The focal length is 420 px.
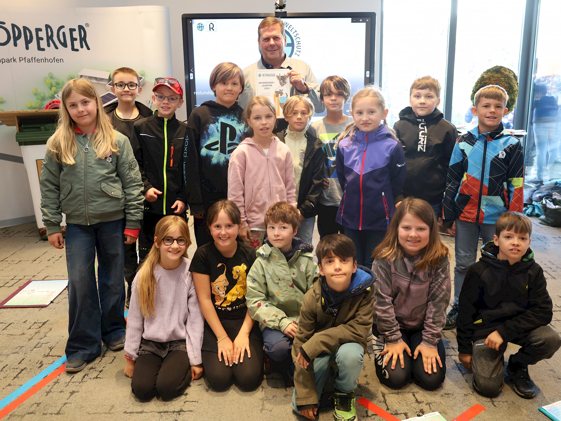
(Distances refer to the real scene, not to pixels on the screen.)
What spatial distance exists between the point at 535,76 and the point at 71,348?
18.9 ft

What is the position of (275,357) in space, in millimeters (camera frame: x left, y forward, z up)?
(19, 1759, -614)

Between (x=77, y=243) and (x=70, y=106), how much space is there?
23.7 inches

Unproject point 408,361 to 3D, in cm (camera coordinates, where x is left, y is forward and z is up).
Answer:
(-53, 175, -63)

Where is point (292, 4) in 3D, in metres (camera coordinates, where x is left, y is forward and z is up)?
(-0.15, 4.93, 2.42)

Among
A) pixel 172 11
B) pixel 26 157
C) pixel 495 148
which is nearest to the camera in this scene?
pixel 495 148

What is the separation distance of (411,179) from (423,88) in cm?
51

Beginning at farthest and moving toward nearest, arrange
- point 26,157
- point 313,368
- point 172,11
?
point 172,11 → point 26,157 → point 313,368

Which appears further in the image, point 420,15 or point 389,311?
point 420,15

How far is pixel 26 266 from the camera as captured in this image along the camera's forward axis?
330cm

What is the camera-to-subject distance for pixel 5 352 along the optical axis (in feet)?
6.83

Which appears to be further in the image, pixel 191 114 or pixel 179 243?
pixel 191 114

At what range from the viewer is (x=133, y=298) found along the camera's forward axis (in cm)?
183

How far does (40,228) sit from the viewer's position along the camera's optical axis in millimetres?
3967

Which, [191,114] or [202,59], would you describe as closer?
[191,114]

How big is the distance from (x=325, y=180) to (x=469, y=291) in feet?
3.03

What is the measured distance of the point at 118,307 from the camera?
208 centimetres

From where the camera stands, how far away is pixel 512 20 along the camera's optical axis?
17.2 ft

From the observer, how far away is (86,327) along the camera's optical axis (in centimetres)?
193

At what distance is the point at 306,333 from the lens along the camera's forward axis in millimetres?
1620

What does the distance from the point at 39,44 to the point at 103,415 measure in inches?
155

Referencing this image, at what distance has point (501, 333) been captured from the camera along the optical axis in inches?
66.9

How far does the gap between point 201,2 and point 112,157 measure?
3.76m
